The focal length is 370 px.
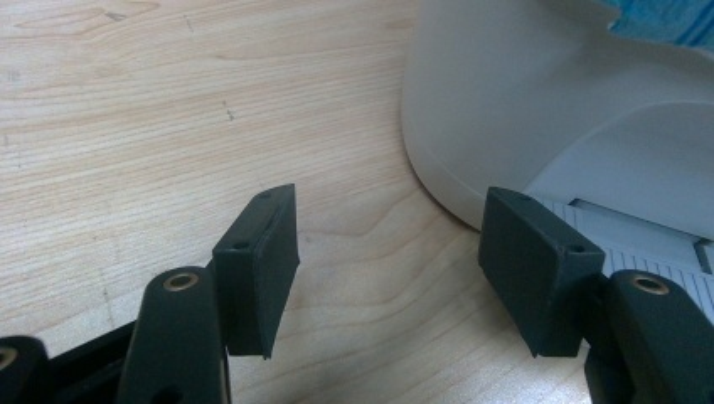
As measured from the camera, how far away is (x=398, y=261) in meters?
0.13

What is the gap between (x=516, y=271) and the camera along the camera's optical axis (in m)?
0.08

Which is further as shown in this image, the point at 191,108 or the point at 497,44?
the point at 191,108

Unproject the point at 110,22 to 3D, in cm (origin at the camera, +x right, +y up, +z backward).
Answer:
(-11.8, 8.6, -17.4)

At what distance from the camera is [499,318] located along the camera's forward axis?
0.12m

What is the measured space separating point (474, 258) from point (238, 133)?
0.337ft

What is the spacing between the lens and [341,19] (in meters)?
0.20

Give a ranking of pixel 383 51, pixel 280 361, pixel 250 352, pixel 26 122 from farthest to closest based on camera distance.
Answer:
1. pixel 383 51
2. pixel 26 122
3. pixel 280 361
4. pixel 250 352

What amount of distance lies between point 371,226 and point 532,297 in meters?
0.07

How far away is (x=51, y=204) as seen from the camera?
4.81 inches

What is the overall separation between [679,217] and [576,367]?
0.173 feet

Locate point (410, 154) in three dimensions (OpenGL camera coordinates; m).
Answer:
(0.021, 0.019, -0.143)

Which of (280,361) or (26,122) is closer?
(280,361)

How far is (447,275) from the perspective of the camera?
125 millimetres

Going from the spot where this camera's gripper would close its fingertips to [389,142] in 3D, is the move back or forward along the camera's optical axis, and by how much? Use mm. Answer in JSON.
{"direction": "forward", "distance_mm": 40}

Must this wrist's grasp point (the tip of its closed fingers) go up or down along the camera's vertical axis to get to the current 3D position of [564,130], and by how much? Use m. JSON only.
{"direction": "up", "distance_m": 0.024}

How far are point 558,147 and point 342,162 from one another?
7.9 centimetres

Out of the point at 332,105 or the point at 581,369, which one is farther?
the point at 332,105

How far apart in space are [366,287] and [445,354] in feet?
0.10

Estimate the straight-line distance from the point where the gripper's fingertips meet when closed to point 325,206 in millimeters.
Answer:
30

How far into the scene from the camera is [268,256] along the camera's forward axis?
0.243 ft

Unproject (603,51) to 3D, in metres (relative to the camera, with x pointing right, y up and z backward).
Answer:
(0.046, 0.028, -0.068)

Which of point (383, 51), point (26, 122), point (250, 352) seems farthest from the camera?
point (383, 51)

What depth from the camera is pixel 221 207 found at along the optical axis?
12.9 centimetres

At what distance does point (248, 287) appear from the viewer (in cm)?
6.8

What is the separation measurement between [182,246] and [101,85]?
0.287ft

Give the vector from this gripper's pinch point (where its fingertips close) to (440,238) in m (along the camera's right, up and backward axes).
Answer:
(0.021, -0.005, -0.019)
